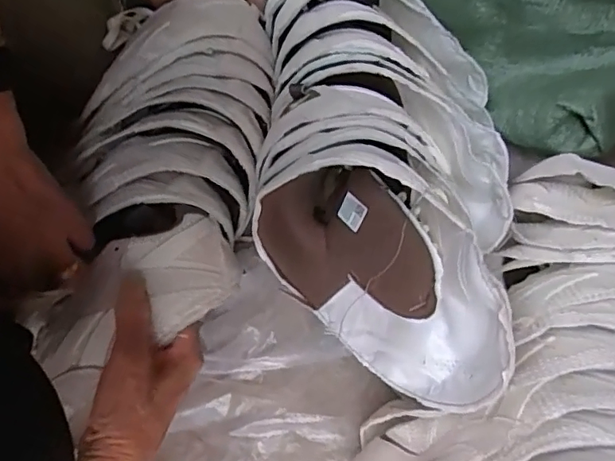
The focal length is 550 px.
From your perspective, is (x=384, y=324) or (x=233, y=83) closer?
(x=384, y=324)

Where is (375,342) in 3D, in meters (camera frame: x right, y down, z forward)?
(0.055, 0.089, 0.445)

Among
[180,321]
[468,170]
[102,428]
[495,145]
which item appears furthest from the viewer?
[495,145]

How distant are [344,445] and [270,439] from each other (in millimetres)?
64

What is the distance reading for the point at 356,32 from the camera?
1.730 feet

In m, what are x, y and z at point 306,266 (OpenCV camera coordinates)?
(-0.001, 0.032, 0.502)

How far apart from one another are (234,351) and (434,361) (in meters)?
0.183

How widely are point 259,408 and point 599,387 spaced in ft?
0.872

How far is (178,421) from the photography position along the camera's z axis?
48.1 cm

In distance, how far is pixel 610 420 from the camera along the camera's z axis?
0.341 m

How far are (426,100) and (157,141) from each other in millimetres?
231

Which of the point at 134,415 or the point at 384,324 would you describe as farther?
the point at 384,324

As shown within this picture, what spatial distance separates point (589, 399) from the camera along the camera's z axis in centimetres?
34.6

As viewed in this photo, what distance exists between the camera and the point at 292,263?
0.496m

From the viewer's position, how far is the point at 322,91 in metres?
0.483

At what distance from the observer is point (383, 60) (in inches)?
19.55

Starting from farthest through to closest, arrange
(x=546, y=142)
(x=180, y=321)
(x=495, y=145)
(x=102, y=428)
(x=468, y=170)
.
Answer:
(x=546, y=142)
(x=495, y=145)
(x=468, y=170)
(x=180, y=321)
(x=102, y=428)

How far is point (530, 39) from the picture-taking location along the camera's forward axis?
1.845ft

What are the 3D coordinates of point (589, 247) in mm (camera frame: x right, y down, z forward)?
(217, 13, 418)

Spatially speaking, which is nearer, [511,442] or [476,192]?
[511,442]

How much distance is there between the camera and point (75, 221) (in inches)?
15.14

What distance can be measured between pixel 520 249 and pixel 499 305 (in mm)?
120

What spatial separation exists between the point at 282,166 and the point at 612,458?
298 millimetres
